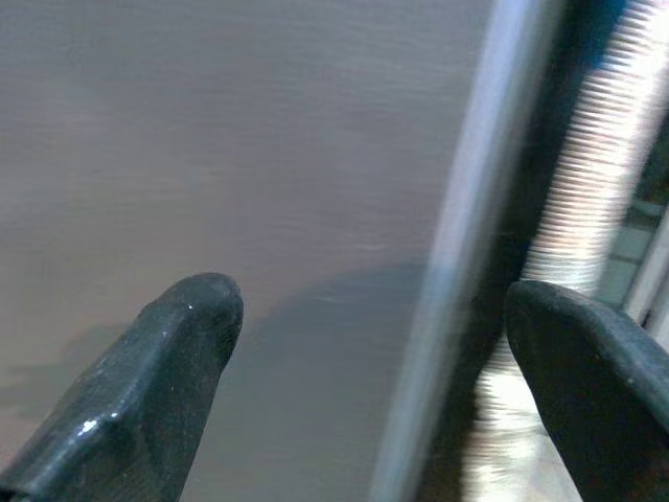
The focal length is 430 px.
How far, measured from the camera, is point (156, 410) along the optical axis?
62 millimetres

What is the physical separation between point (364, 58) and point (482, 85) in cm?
3.5

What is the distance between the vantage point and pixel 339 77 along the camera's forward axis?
0.13 metres

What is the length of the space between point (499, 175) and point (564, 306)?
2.49 inches

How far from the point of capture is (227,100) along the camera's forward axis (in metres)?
0.14

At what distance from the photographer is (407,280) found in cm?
14.9

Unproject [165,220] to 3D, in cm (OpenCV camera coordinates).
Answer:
(-6.3, -1.2, 15.4)

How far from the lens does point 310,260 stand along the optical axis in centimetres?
15.2

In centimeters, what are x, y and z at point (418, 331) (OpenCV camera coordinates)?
(2.9, 2.8, 15.6)

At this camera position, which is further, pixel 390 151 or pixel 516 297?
pixel 390 151

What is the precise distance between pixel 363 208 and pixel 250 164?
4.0 cm

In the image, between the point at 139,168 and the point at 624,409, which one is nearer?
the point at 624,409

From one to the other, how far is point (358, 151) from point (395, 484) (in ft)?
0.47

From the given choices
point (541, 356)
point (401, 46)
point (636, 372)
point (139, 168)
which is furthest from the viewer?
point (139, 168)

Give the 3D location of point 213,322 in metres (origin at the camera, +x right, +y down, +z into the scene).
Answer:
(-0.024, 0.013, 0.083)

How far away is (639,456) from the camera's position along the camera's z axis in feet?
0.20

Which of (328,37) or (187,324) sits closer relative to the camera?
(187,324)

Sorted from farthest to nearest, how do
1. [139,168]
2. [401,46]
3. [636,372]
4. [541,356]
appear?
[139,168], [401,46], [541,356], [636,372]

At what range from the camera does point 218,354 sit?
87 millimetres

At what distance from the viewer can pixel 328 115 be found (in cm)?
13.2

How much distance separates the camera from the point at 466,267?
14.3 cm

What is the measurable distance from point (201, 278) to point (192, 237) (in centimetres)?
7.0
